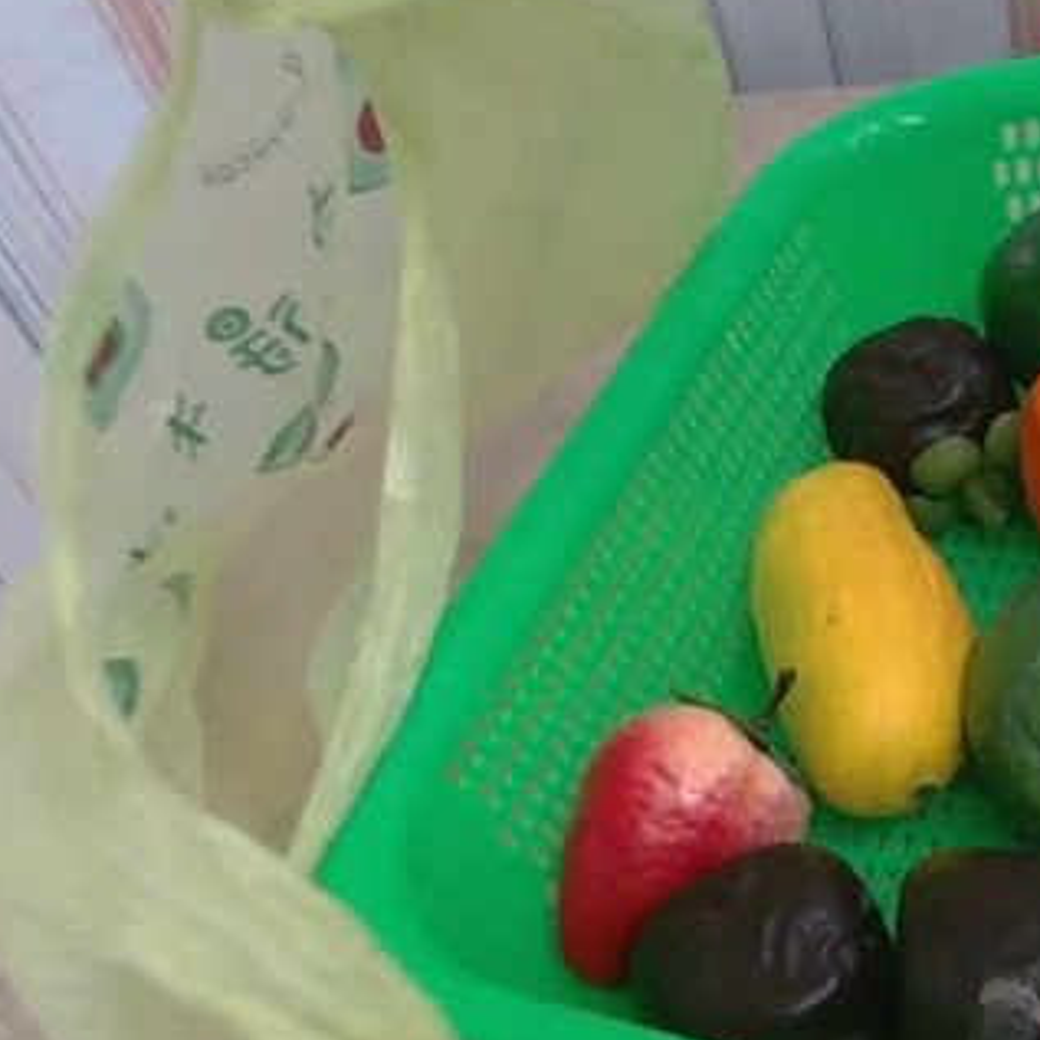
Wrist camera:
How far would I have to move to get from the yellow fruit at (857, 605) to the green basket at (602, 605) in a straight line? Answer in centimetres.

7

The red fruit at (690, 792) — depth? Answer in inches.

12

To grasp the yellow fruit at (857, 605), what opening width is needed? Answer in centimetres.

5

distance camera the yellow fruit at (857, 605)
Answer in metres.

0.33

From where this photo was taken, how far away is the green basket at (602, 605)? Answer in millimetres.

350

